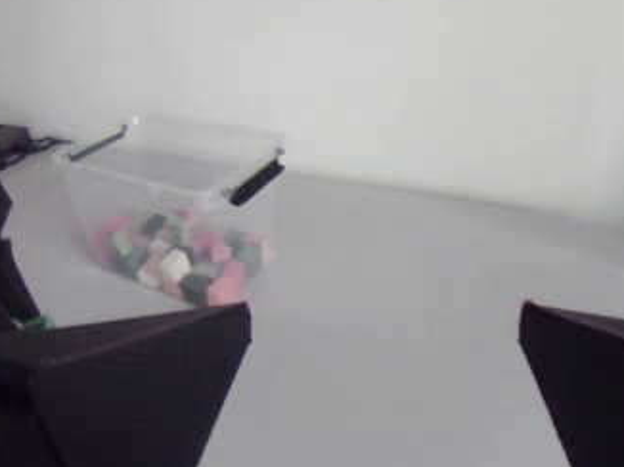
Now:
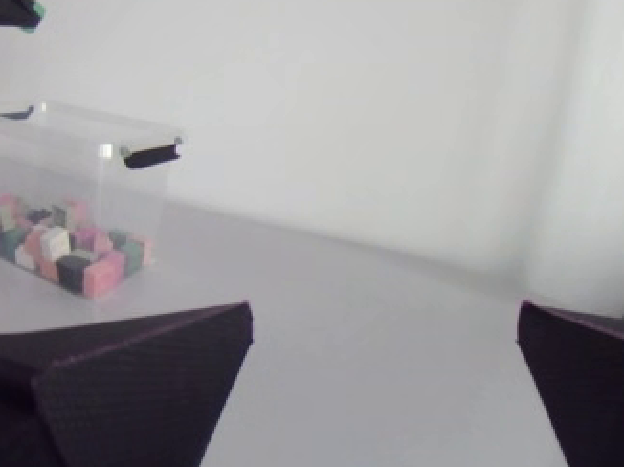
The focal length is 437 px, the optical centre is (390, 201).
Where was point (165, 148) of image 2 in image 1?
[267, 167]
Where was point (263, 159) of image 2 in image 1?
[371, 125]
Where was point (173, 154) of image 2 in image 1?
[277, 167]
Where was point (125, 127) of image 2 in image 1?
[225, 134]
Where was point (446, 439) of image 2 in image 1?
[538, 440]
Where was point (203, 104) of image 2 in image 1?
[303, 76]
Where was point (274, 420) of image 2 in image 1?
[388, 427]
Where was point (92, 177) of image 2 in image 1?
[200, 219]
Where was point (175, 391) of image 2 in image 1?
on the gripper
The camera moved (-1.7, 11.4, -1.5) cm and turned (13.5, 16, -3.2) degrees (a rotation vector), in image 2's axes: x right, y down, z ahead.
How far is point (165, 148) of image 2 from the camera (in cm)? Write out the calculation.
In image 1: (267, 167)
Lens distortion: too large to triangulate
Estimated depth ≈ 42.9 cm
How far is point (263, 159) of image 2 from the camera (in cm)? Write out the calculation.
In image 1: (371, 125)
Lens distortion: small
With the camera's turn undone = (371, 125) rotated by (-13.5, -16, 3.2) degrees = (246, 224)
Disparity in y = 224 − 159 = 65 px
Pixels from centre = 224 − 201 = 23 px
Depth = (focal length × move down − pixels from centre × move ahead) ÷ disparity = (437 × 11.4 − 23 × (-1.5)) ÷ 65 = (4981.8 − (-34.5)) ÷ 65 = 5016.3 ÷ 65 = 77.2 cm
